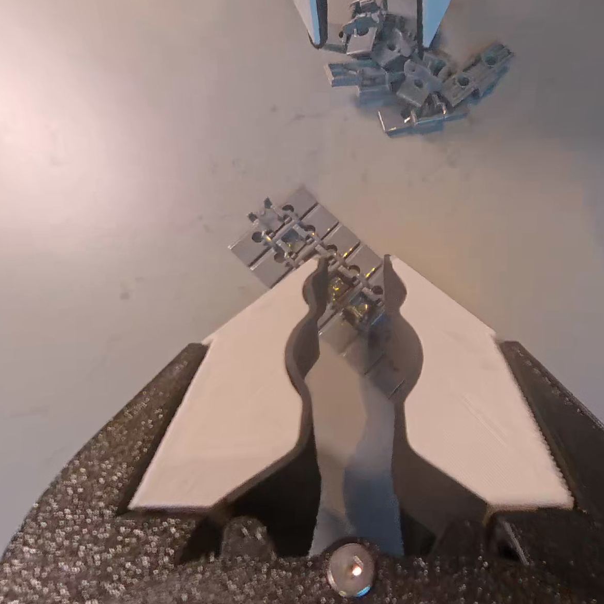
Operator: Say the depth of pixel column 103, row 452. A rough figure will do. Say it as you would aloud.
Robot: eight centimetres
Operator: Say the depth of pixel column 332, row 352. A rough figure will do. Say it as you would aloud.
Robot: sixteen centimetres
Operator: Say the depth of the grey linked track strip near column 297, row 238. A rough figure will do. Say it as you would aloud.
Robot: seventeen centimetres
Operator: Say the depth of pixel column 462, row 460. A rough figure will do. Say it as you would aloud.
Robot: seven centimetres
